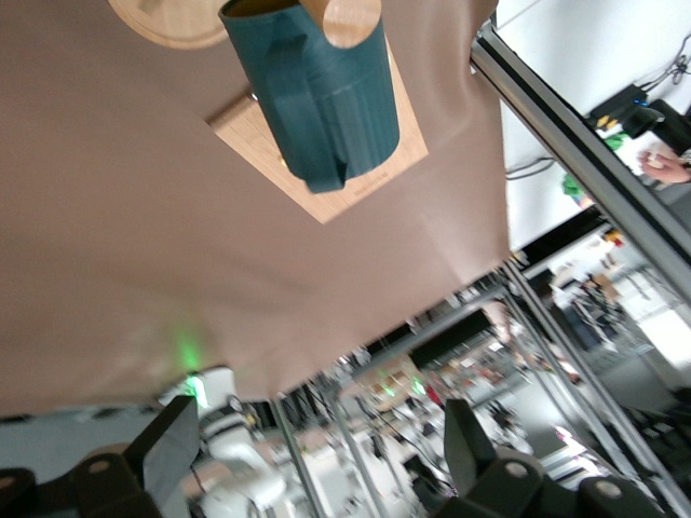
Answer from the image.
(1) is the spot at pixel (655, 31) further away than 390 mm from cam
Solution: yes
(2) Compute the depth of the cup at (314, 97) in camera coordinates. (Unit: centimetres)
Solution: Estimated at 19.7 cm.
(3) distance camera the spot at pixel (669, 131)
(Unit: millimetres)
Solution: I'd estimate 1071 mm.
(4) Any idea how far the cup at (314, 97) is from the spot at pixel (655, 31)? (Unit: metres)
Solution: Looks like 0.943 m.
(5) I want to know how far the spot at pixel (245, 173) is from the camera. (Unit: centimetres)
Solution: It's 61.6 cm away.
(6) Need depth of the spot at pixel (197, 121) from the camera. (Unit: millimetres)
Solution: That's 507 mm.
